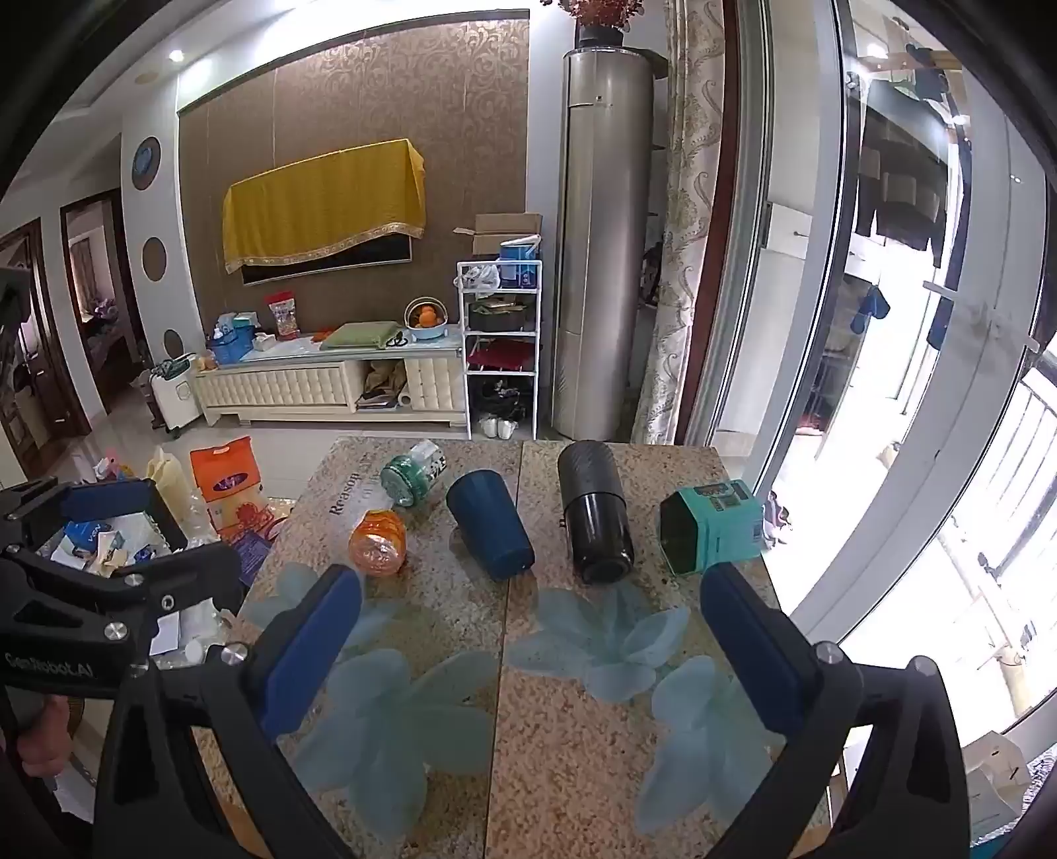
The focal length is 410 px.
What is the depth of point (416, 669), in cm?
34.1
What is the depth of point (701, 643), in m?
0.363
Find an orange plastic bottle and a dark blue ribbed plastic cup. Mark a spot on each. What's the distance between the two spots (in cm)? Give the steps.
Orange plastic bottle: pixel (378, 542), depth ≈ 40.0 cm
Dark blue ribbed plastic cup: pixel (491, 526), depth ≈ 42.0 cm
Difference in the image plane ≈ 12.0 cm
Depth difference = 42.0 - 40.0 = 2.0 cm
Distance = √(difference in the image plane² + depth difference²) = √(12.0² + 2.0²) = 12.2 cm
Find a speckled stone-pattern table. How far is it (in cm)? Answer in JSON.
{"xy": [595, 760], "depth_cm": 27.2}
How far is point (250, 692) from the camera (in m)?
0.057
